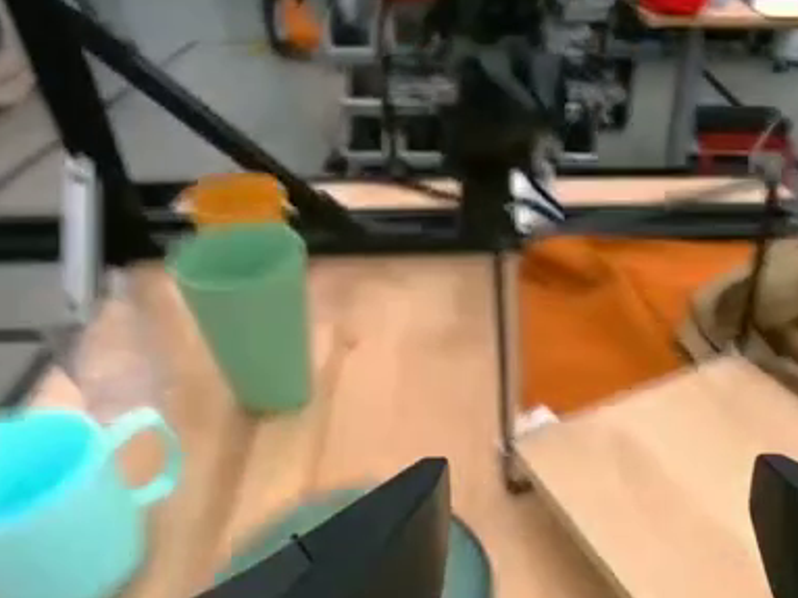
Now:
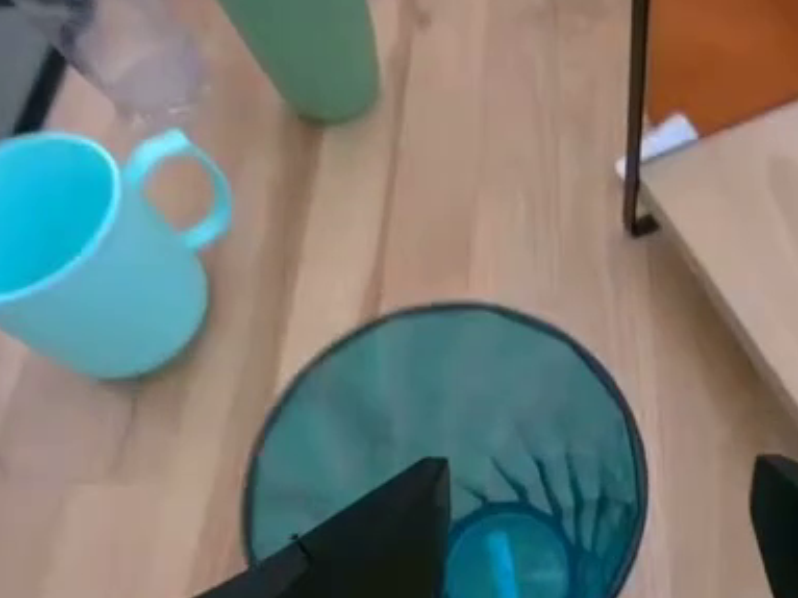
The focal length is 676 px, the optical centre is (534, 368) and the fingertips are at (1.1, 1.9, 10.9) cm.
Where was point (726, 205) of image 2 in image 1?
[577, 464]
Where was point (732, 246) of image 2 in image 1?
[583, 493]
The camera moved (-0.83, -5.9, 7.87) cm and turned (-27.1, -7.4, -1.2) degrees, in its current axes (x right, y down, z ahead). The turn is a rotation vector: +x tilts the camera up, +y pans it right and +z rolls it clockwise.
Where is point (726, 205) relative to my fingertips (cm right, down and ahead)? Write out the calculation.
In image 1: (577, 464)
Lens distortion: small
Without the rotation = (577, 464) rotated by (27.1, 7.4, 1.2) degrees = (673, 135)
Parallax in y = 135 − 205 = -70 px
Pixels from centre = 135 − 368 = -233 px
Depth = (focal length × move down − pixels from centre × move ahead) / parallax = (676 × (-5.9) − (-233) × 7.87) / (-70) = (-3988.4 − (-1833.71)) / (-70) = -2154.69 / (-70) = 30.8 cm
Right of the camera = (x − centre x) × depth / focal length = (726 − 534) × 30.8 / 676 = 8.7 cm
Down from the camera = (y − centre y) × depth / focal length = (205 − 368) × 30.8 / 676 = -7.4 cm
From the fingertips = (right, down, depth) − fingertips = (8.7, -7.4, 30.8) − (1.1, 1.9, 10.9) = (7.6, -9.3, 19.9) cm
Between the fingers? no
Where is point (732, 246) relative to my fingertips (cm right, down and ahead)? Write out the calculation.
In image 1: (583, 493)
Lens distortion: small
Without the rotation = (583, 493) rotated by (27.1, 7.4, 1.2) degrees = (677, 167)
Parallax in y = 167 − 246 = -79 px
Pixels from centre = 167 − 368 = -201 px
Depth = (focal length × move down − pixels from centre × move ahead) / parallax = (676 × (-5.9) − (-201) × 7.87) / (-79) = (-3988.4 − (-1581.87)) / (-79) = -2406.53 / (-79) = 30.5 cm
Right of the camera = (x − centre x) × depth / focal length = (732 − 534) × 30.5 / 676 = 8.9 cm
Down from the camera = (y − centre y) × depth / focal length = (246 − 368) × 30.5 / 676 = -5.5 cm
From the fingertips = (right, down, depth) − fingertips = (8.9, -5.5, 30.5) − (1.1, 1.9, 10.9) = (7.8, -7.4, 19.6) cm
Between the fingers? no
